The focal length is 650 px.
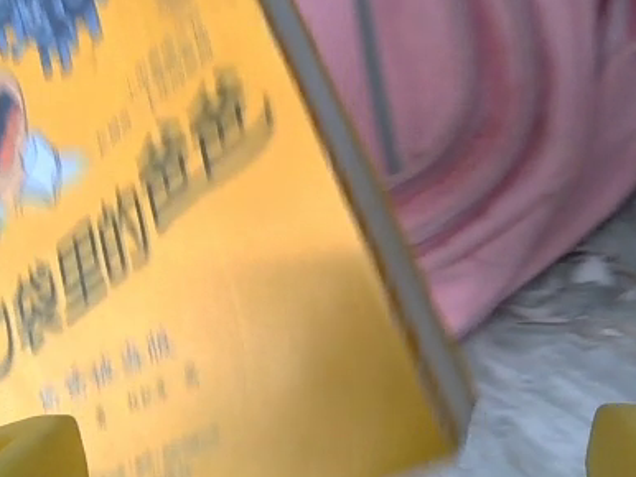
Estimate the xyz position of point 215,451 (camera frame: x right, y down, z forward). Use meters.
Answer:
(-0.020, 0.041, 0.127)

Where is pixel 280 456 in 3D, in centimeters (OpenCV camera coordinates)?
(-0.7, 4.0, 12.1)

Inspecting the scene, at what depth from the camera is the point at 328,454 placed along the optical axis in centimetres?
11.7

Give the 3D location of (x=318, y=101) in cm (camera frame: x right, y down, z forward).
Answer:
(0.0, -2.7, 12.2)

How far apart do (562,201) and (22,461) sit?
315mm

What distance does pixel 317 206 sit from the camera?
0.384 feet

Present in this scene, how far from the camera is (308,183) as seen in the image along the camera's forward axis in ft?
0.386

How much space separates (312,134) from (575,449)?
0.283 meters

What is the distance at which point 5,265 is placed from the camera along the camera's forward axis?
0.152m

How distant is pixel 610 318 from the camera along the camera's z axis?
343mm

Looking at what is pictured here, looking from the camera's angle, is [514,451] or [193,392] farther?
[514,451]

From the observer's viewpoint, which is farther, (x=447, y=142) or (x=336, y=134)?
(x=447, y=142)

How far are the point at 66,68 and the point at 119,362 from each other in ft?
0.218

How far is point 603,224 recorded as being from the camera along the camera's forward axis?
1.202 feet

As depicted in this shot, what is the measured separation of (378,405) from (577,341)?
10.87 inches

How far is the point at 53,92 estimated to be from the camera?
0.145 meters

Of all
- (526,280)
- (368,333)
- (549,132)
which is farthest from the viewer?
(526,280)

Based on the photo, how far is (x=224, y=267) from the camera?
0.412 feet

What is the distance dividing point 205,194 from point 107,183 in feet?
0.083

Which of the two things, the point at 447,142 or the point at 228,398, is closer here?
the point at 228,398

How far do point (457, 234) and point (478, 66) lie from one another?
0.092 meters

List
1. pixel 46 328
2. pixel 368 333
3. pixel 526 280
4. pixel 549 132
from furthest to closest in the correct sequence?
pixel 526 280, pixel 549 132, pixel 46 328, pixel 368 333

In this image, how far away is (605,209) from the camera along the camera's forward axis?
0.350m
